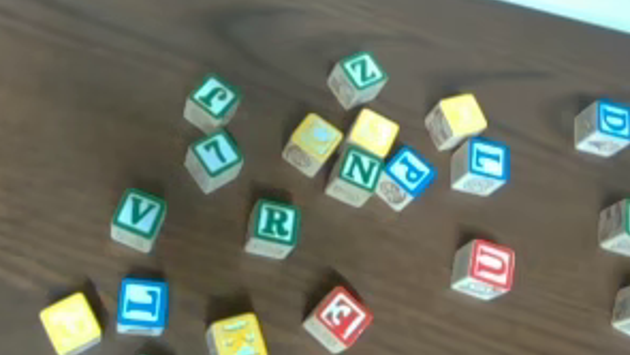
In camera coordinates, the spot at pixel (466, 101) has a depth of 565 millimeters.
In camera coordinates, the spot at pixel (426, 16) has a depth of 630 millimeters.
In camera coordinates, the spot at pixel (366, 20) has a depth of 611 millimeters.
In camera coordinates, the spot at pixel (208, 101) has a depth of 505 millimeters.
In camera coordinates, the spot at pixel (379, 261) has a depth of 526 millimeters.
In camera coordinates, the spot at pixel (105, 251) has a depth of 471 millimeters.
